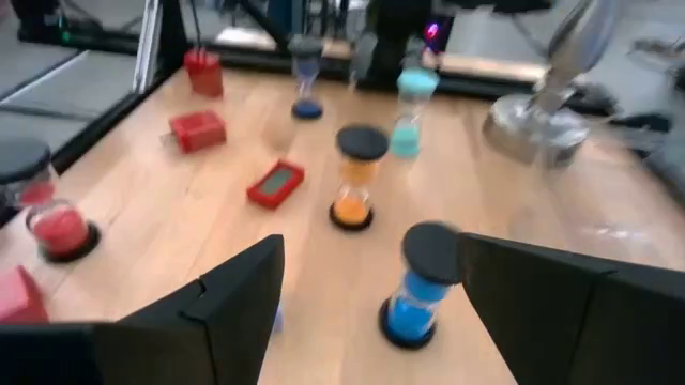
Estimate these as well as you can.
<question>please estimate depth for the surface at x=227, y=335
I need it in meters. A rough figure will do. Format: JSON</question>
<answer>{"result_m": 0.07}</answer>
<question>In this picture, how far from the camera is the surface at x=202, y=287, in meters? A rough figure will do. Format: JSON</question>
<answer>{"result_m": 0.07}</answer>
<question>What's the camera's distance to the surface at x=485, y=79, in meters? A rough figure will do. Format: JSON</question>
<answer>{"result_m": 0.61}</answer>
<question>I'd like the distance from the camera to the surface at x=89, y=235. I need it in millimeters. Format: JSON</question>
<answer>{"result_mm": 316}</answer>
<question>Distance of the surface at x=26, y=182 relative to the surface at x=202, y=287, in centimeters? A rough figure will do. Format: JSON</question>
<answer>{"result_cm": 28}</answer>
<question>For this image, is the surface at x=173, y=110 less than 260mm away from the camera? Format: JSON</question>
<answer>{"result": false}</answer>
